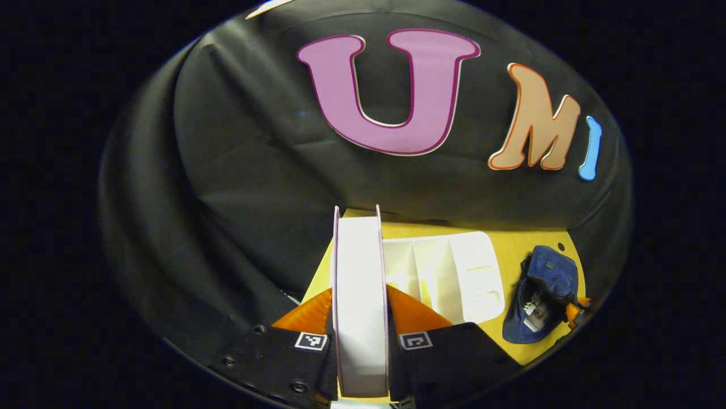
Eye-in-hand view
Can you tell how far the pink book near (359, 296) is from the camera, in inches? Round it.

It's about 4 inches away.

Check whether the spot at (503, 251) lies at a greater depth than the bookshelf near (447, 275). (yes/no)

Yes

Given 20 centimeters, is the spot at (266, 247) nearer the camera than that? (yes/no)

No

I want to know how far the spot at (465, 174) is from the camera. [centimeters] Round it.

The camera is 38 centimeters from the spot at (465, 174).

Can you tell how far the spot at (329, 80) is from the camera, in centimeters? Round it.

It's roughly 28 centimeters from the lens.

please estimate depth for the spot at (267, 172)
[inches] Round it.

17 inches or so.

